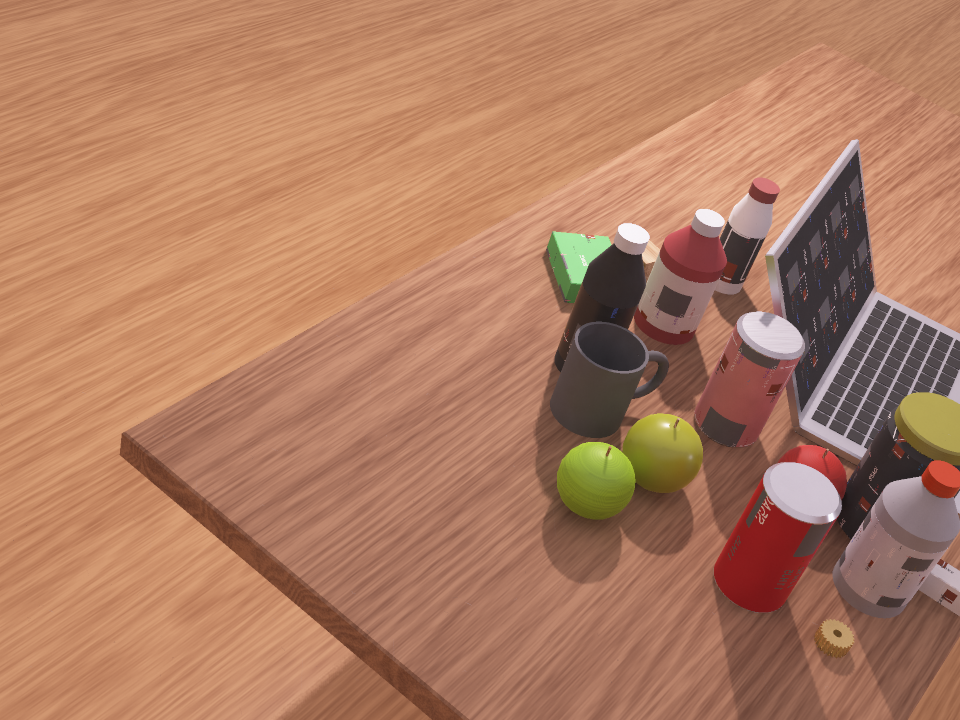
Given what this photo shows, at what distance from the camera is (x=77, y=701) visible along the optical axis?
1583 mm

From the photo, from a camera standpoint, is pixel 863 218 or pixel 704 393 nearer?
pixel 704 393

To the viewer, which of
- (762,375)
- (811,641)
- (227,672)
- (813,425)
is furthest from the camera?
(227,672)

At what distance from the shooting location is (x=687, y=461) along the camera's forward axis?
1.145 m

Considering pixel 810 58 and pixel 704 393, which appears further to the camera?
pixel 810 58

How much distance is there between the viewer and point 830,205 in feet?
4.439

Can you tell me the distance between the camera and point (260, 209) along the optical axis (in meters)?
2.417

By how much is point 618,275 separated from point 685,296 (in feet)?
0.469

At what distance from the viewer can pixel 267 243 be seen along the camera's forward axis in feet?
7.697

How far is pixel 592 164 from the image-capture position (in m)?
2.830

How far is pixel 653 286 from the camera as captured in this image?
52.53 inches

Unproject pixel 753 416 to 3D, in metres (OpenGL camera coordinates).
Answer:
(0.255, -0.053, -1.226)

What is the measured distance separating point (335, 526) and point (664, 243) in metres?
0.468

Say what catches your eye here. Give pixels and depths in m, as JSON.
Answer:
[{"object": "bottle", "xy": [683, 280], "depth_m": 1.305}, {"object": "laptop", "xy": [850, 322], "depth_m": 1.424}]

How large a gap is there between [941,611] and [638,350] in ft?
1.157

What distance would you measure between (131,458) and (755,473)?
569 mm

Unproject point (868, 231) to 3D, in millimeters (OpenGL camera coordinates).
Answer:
(437, 144, -1475)

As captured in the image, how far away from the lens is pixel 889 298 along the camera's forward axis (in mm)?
1505
